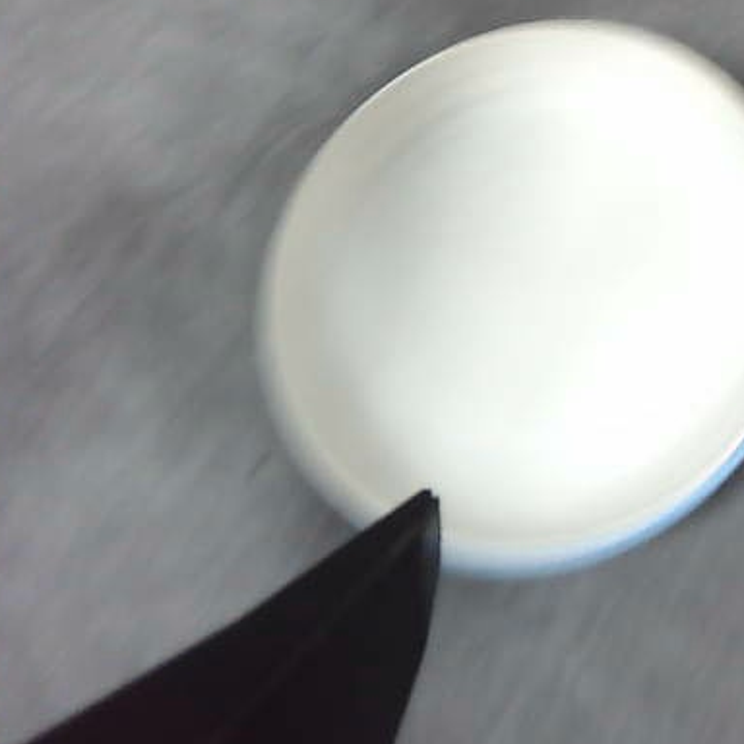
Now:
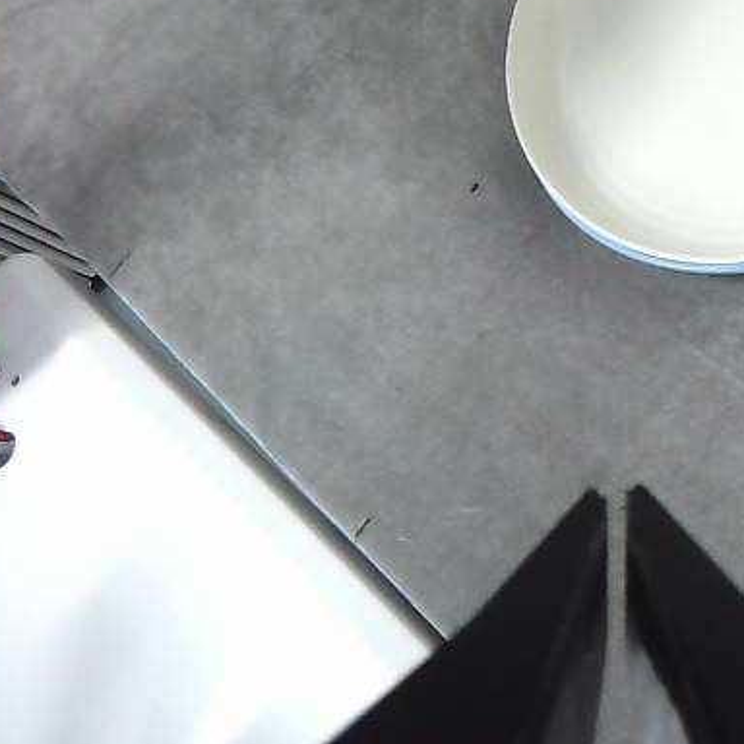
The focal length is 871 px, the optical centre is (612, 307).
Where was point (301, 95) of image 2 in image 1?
[53, 371]
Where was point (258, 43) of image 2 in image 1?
[2, 311]
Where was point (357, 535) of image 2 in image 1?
out of view
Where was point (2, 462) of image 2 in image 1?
out of view
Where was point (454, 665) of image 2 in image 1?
on the gripper
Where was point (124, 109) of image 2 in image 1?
out of view
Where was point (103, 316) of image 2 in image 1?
out of view
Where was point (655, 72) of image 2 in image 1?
[449, 315]
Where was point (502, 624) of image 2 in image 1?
on the gripper
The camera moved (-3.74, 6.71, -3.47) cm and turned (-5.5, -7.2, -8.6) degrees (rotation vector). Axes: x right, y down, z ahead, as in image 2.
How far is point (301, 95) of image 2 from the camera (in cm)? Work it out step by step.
In image 1: (53, 371)
Lens distortion: small
Without the rotation = (53, 371) rotated by (5.5, 7.2, 8.6) degrees = (199, 215)
Shift in y = 215 - 95 = 120 px
Pixels from centre = 215 - 307 = -92 px
Depth = (focal length * move down - pixels from centre * move ahead) / shift = (871 * 6.71 - (-92) * (-3.47)) / 120 = (5844.41 - 319.24) / 120 = 5525.17 / 120 = 46.0 cm
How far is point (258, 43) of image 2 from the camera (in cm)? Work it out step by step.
In image 1: (2, 311)
Lens distortion: small
Without the rotation = (2, 311) rotated by (5.5, 7.2, 8.6) degrees = (160, 153)
Shift in y = 153 - 43 = 110 px
Pixels from centre = 153 - 307 = -154 px
Depth = (focal length * move down - pixels from centre * move ahead) / shift = (871 * 6.71 - (-154) * (-3.47)) / 110 = (5844.41 - 534.38) / 110 = 5310.03 / 110 = 48.3 cm
